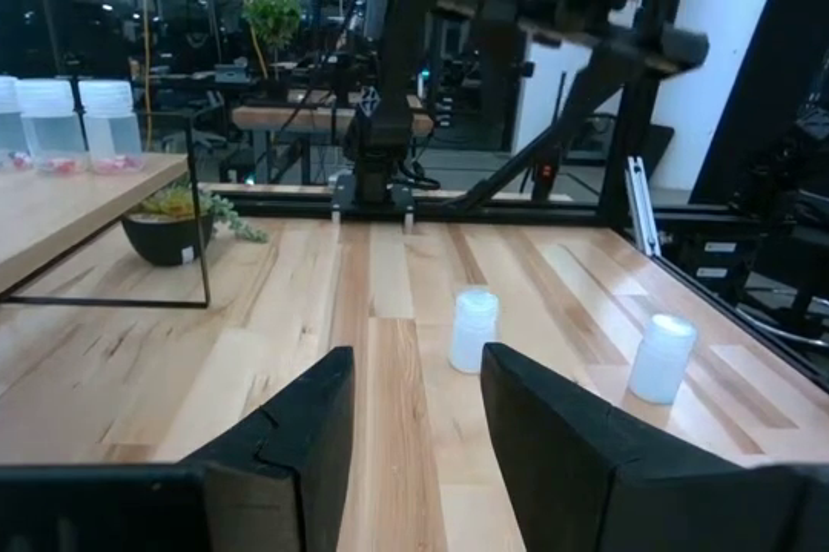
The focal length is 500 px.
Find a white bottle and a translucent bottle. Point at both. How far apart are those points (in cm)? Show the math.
White bottle: pixel (51, 121), depth: about 35.6 cm
Translucent bottle: pixel (112, 135), depth: about 37.1 cm
Gap across the image: about 3.7 cm
Depth gap = 37.1 - 35.6 = 1.5 cm
Distance = sqrt(gap across the image^2 + depth gap^2) = sqrt(3.7^2 + 1.5^2) = 4.0 cm
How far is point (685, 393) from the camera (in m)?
0.39
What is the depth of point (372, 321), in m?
0.48
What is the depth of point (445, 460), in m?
0.32
